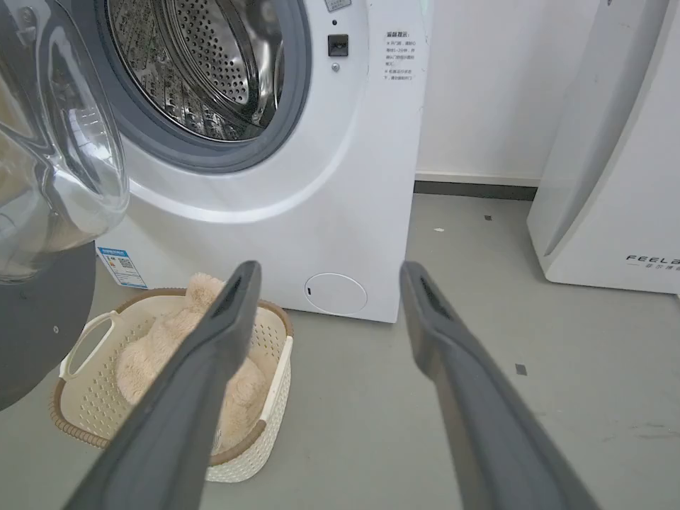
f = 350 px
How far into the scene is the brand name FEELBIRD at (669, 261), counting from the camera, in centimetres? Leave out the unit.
63.5
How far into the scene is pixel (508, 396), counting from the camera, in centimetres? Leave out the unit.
7.1
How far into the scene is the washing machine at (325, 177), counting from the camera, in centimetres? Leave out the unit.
47.0
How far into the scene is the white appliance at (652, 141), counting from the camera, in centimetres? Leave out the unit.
50.1
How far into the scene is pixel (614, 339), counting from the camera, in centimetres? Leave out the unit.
63.6
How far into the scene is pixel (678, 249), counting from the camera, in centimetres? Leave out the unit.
61.3
